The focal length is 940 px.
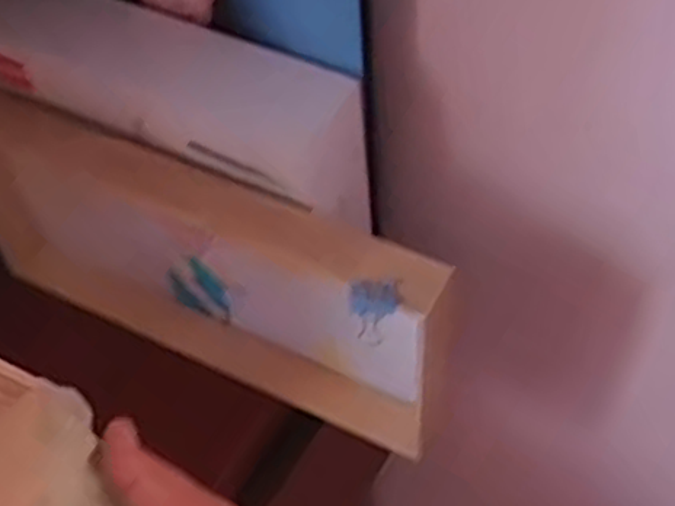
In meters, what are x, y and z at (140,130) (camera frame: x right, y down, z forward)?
(-0.129, -0.080, 0.615)

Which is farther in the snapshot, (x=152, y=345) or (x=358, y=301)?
(x=152, y=345)

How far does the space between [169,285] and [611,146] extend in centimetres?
35.5

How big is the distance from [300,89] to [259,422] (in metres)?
0.288

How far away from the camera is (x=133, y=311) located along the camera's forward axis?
0.734 m

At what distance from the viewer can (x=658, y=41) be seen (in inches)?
16.40

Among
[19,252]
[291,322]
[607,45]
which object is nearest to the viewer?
[607,45]

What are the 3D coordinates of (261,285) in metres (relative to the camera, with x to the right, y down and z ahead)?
(-0.053, 0.023, 0.649)

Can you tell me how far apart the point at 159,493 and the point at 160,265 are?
0.369m

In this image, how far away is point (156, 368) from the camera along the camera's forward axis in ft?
2.429

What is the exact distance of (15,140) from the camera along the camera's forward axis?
0.680 m

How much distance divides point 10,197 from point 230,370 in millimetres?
211

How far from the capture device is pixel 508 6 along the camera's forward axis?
46.8cm

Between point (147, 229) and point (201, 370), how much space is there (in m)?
0.122

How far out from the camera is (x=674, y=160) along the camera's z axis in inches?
19.40

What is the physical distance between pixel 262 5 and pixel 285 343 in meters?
0.252

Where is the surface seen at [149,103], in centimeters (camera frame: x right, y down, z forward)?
(-12.2, -9.6, 60.8)

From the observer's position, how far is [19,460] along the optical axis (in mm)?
322

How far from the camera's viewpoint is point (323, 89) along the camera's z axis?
1.935 ft

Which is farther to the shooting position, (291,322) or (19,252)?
(19,252)

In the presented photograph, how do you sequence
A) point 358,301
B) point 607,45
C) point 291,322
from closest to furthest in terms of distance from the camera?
point 607,45 → point 358,301 → point 291,322

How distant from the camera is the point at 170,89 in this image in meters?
0.640
